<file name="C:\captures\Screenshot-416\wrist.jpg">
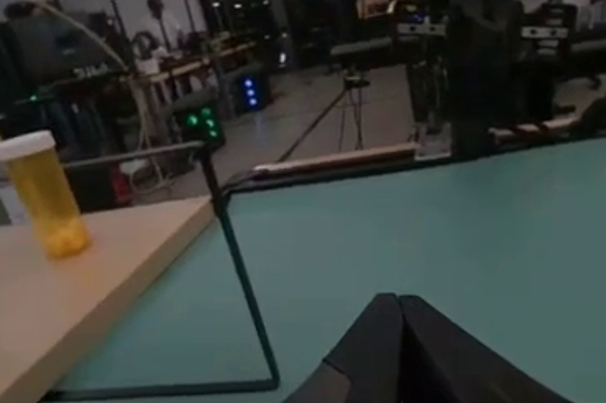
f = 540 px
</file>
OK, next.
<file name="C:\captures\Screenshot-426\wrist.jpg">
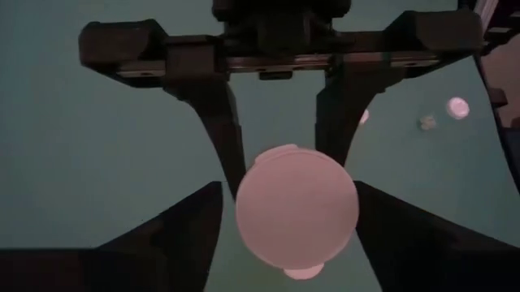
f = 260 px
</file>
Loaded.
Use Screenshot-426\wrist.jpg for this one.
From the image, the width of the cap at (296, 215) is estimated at 47 millimeters.
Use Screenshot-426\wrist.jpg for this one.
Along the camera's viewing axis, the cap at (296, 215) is 101 millimeters out.
